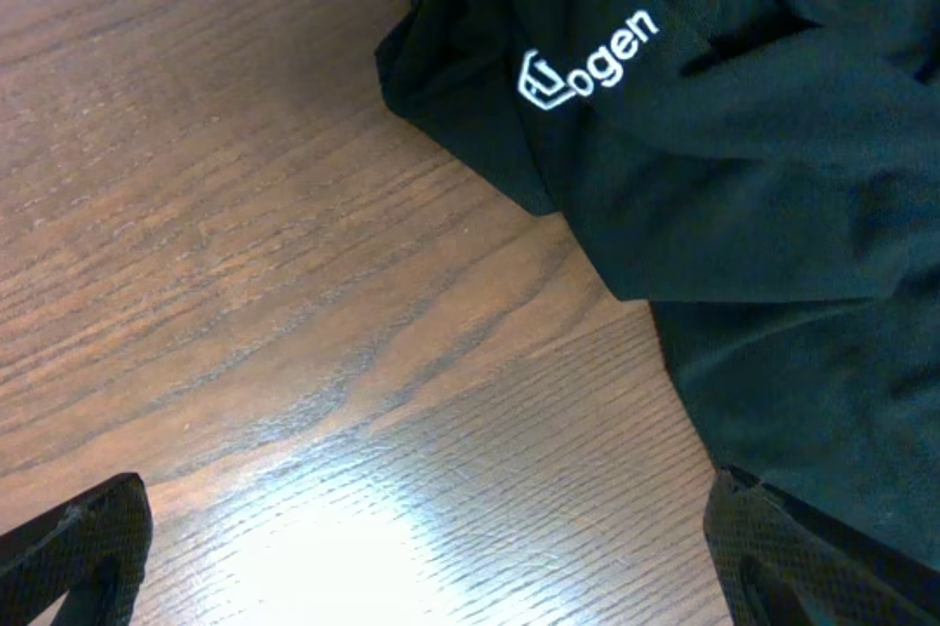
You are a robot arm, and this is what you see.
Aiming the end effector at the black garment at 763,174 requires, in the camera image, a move up.
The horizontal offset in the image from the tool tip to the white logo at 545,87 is 4.2 cm right.
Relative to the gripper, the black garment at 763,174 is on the right.
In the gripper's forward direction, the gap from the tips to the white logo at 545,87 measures 14.3 cm.
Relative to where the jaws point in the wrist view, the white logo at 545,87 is 6.0 cm up.
